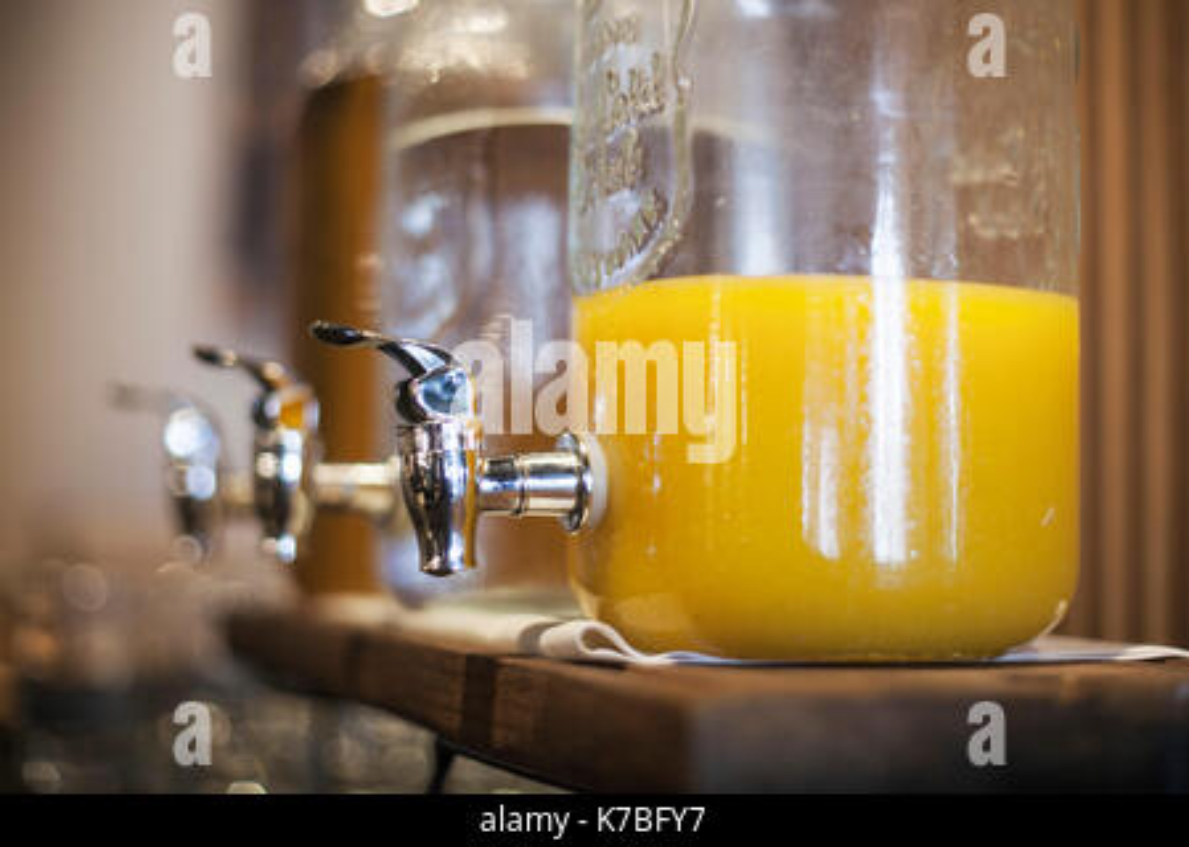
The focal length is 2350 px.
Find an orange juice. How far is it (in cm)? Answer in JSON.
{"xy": [840, 472], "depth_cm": 69.8}
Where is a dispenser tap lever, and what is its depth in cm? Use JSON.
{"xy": [462, 461], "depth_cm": 72.8}
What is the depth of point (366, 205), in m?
1.075
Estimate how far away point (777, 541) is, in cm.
69.6
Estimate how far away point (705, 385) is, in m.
0.713
